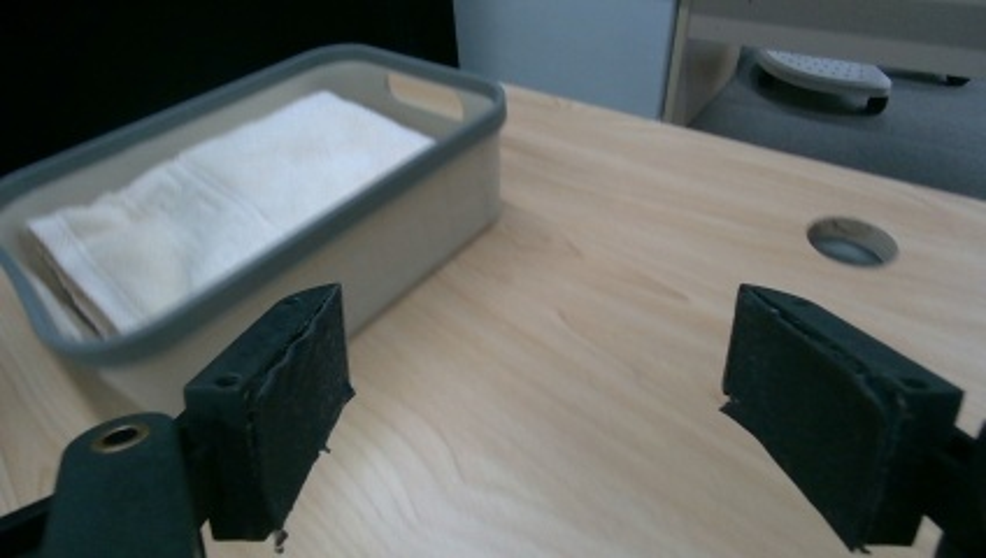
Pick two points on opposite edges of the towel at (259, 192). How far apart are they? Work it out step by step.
Actual span ≈ 21.7 cm
Edges: (63, 283), (401, 128)
Apparent span = √((401 − 63)² + (283 − 128)²) = 372 px
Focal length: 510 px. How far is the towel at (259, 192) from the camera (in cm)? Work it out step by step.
Depth = focal length × actual span / apparent span = 510 × 21.7 / 372 = 29.8 cm
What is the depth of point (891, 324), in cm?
26.7
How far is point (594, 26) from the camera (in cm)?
133.8
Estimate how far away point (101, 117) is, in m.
0.862
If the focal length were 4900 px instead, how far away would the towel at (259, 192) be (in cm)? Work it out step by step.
Depth = focal length × actual span / apparent span = 4900 × 21.7 / 372 = 285.8 cm
